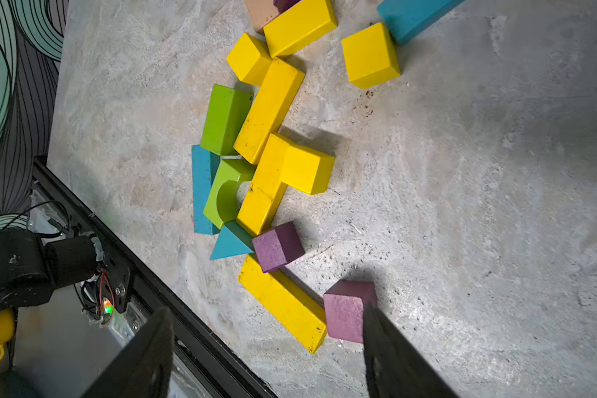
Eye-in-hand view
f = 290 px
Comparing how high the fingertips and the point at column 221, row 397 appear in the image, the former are higher.
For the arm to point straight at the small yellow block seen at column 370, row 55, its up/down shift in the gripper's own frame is 6 centimeters up.
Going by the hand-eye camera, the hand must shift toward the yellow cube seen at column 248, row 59 up.
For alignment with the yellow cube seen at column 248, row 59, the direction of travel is left.
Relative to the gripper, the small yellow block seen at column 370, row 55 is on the right.
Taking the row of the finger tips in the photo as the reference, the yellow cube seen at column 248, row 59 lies above it.
